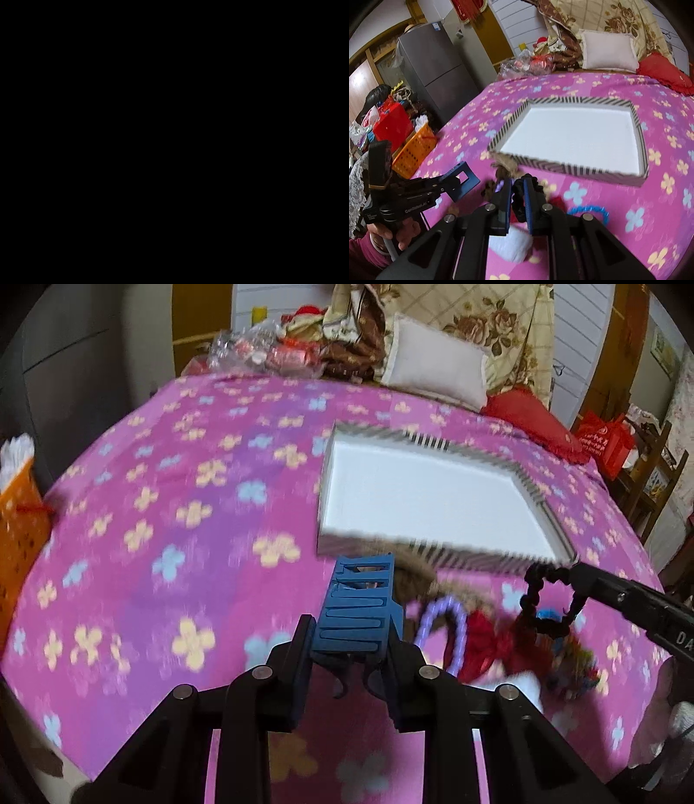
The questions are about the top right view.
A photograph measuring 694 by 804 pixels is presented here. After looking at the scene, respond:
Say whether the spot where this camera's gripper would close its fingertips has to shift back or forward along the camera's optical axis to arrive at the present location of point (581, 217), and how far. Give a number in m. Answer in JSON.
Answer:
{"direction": "back", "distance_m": 0.064}

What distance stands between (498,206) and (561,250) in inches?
1.96

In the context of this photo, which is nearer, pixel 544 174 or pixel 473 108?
pixel 544 174

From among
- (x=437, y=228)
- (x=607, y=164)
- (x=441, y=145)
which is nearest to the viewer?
(x=437, y=228)

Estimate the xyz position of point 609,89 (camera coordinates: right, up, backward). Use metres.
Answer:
(0.327, 0.201, -0.337)

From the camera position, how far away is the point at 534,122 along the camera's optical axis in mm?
370

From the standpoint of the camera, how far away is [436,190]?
159 millimetres

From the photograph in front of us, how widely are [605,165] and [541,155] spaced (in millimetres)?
135

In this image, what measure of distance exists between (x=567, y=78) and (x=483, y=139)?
48.6 centimetres

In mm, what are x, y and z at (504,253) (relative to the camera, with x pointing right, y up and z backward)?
(-14, -138, -130)

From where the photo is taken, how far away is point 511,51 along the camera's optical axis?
3.566 ft

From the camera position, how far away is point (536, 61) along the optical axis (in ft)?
2.654

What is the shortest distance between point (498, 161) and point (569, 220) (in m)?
0.198

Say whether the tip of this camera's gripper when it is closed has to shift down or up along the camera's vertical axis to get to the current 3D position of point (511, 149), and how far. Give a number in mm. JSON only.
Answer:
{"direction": "up", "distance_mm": 31}

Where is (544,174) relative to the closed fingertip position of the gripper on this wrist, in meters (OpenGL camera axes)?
(0.053, -0.014, -0.112)

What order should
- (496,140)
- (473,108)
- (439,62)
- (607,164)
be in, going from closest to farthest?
(607,164)
(496,140)
(473,108)
(439,62)

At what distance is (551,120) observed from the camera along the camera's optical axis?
34.6cm

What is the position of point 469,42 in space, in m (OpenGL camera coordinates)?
(-0.590, 1.357, -1.214)

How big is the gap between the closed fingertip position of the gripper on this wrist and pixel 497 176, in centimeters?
12.9

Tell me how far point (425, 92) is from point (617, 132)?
145.1 cm

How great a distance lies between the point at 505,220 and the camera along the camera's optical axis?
71 mm

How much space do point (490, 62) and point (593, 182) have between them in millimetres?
1647

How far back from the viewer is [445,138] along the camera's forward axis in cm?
57.1

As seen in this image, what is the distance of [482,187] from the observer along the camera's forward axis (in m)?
0.277

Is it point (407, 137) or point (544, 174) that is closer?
point (544, 174)

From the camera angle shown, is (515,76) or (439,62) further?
(439,62)

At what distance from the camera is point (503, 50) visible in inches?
43.65
